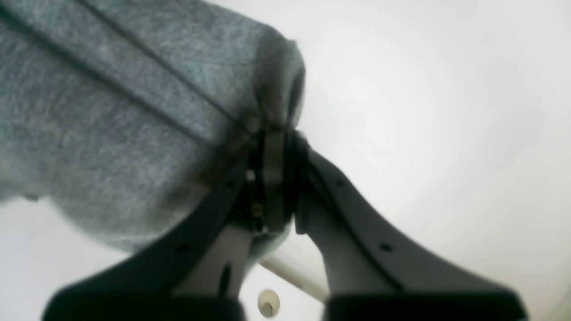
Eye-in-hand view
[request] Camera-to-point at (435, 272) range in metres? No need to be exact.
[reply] Approx. 0.05 m
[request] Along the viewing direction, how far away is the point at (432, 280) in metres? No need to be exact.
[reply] Approx. 0.05 m
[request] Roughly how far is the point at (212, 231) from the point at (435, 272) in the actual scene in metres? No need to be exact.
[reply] Approx. 0.05 m
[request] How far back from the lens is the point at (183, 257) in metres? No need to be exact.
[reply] Approx. 0.06 m
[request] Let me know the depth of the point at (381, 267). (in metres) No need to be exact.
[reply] Approx. 0.05 m
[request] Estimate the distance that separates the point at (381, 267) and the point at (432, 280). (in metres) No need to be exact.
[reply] Approx. 0.01 m
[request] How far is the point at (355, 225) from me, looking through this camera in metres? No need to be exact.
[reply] Approx. 0.07 m
